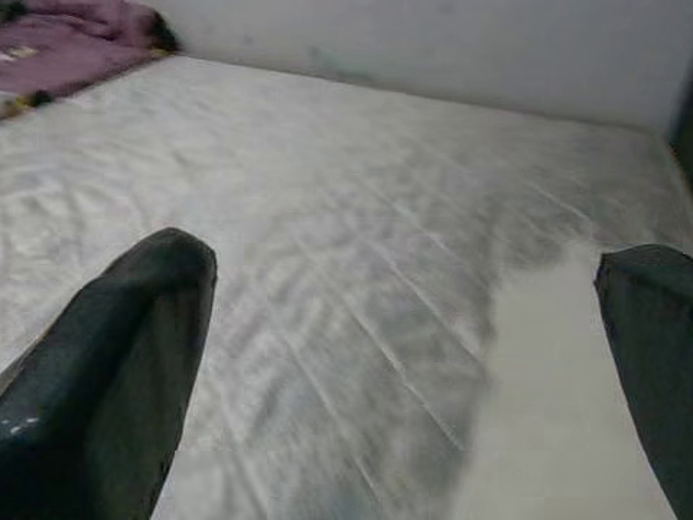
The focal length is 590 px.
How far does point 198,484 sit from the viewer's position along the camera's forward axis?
20.81 inches

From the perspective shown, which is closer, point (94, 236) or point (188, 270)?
point (188, 270)

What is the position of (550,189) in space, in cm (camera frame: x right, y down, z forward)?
(35.9, -12.3, 101.4)

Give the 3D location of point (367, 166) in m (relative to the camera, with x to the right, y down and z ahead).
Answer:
(0.040, -0.169, 1.055)

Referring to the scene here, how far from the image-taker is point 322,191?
97.0 cm

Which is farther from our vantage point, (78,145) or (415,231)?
(78,145)

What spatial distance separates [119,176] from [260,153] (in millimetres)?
247

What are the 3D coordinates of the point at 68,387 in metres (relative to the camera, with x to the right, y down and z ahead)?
(-0.027, 0.012, 0.059)

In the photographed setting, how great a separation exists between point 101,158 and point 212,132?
21.5 centimetres

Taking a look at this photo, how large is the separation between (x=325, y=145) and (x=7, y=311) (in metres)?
0.620

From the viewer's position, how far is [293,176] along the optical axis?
1008mm

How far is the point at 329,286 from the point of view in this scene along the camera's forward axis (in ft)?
2.518

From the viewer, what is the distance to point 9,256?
787mm

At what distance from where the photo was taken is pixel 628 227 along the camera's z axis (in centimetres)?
92.0

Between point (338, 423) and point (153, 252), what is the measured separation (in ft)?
1.741

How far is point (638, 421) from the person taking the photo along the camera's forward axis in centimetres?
9.0

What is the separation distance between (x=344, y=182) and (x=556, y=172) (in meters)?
0.398

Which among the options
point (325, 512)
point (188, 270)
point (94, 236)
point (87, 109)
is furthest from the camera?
point (87, 109)

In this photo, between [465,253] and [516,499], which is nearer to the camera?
[516,499]

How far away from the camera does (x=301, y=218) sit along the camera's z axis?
89.9 cm

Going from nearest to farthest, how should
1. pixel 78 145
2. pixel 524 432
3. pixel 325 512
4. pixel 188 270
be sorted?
1. pixel 188 270
2. pixel 524 432
3. pixel 325 512
4. pixel 78 145

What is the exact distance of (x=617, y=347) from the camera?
97mm

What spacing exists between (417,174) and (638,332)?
3.174ft
